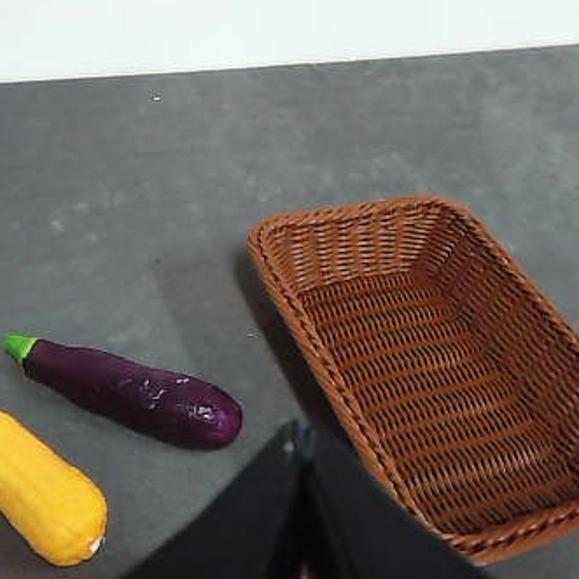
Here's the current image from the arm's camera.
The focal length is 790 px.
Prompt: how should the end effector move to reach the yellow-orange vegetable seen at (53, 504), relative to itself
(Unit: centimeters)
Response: 13.2 cm left, 18.5 cm down, 24.1 cm forward

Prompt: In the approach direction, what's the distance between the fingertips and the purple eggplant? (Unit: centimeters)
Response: 31.6 cm

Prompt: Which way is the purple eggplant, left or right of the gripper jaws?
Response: left

